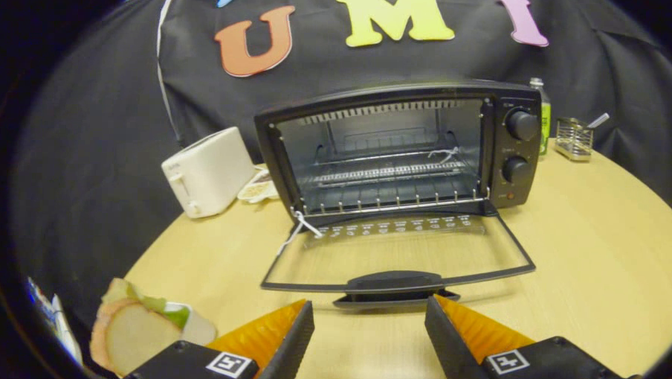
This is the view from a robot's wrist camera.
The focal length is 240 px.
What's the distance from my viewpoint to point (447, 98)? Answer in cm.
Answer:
22.6
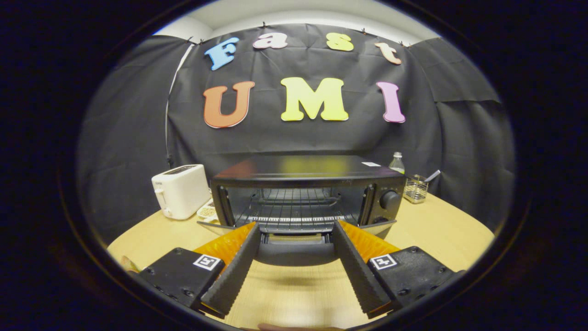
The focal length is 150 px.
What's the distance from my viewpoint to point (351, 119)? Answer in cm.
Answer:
69.9
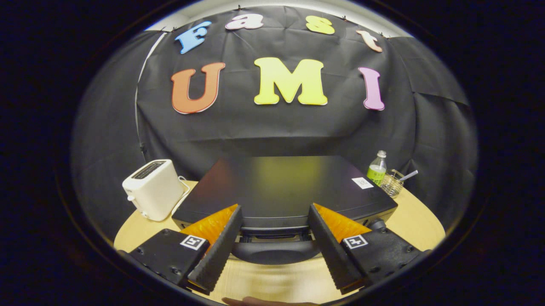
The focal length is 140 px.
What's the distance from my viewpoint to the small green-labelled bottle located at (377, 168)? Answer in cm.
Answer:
34.4
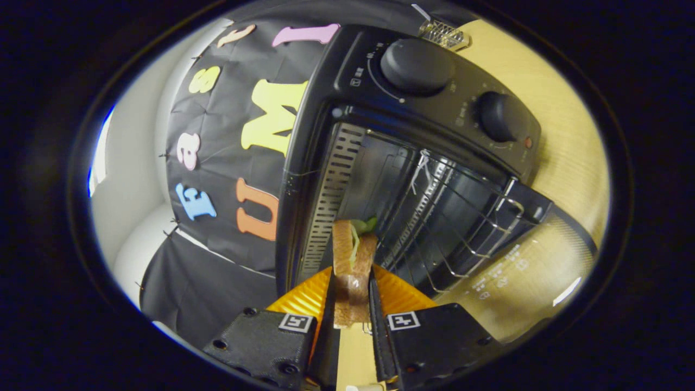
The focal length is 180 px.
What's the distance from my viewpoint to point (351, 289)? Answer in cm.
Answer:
11.1
